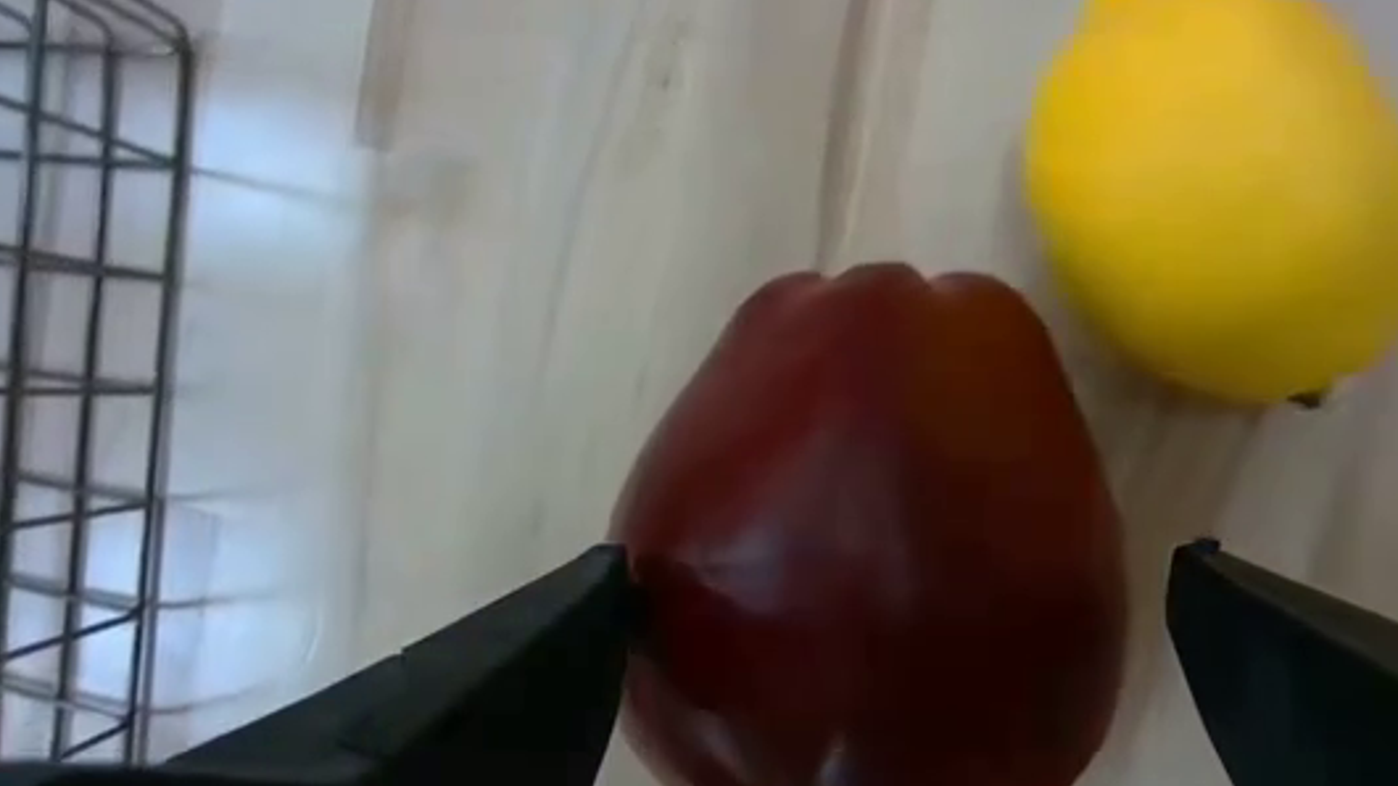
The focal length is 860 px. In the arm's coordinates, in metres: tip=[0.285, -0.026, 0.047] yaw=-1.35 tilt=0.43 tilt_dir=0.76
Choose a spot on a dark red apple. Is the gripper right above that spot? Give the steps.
Dark red apple: at (869, 520)
Where the gripper would land: (906, 582)
Offset right in the picture: about -0.003 m
Offset up in the picture: about 0.009 m
Picture right, in the arm's axes = (cos(yaw), sin(yaw)) = (cos(-1.35), sin(-1.35)) = (0.219, -0.976)
Picture up, in the arm's axes = (-sin(yaw), cos(yaw)) = (0.976, 0.219)
Move = offset right * picture right + offset up * picture up = -0.003 * (0.219, -0.976) + 0.009 * (0.976, 0.219) = (0.008, 0.005) m
Target = tip + move = (0.285, -0.026) + (0.008, 0.005) = (0.293, -0.021) m
Length of the move = sqrt(0.008^2 + 0.005^2) = 0.009 m
Lined up (within 0.02 m)? 0.009 < 0.02, so yes
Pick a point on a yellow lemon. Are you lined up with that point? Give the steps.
Yellow lemon: at (1227, 183)
Where the gripper would land: (906, 582)
Offset right in the picture: about 0.041 m
Offset up in the picture: about 0.052 m
Picture right, in the arm's axes = (cos(yaw), sin(yaw)) = (cos(-1.35), sin(-1.35)) = (0.219, -0.976)
Picture up, in the arm's axes = (-sin(yaw), cos(yaw)) = (0.976, 0.219)
Move = offset right * picture right + offset up * picture up = 0.041 * (0.219, -0.976) + 0.052 * (0.976, 0.219) = (0.060, -0.029) m
Target = tip + move = (0.285, -0.026) + (0.060, -0.029) = (0.345, -0.055) m
Length of the move = sqrt(0.060^2 + (-0.029)^2) = 0.067 m
Lined up (within 0.02 m)? 0.067 >= 0.02, so no
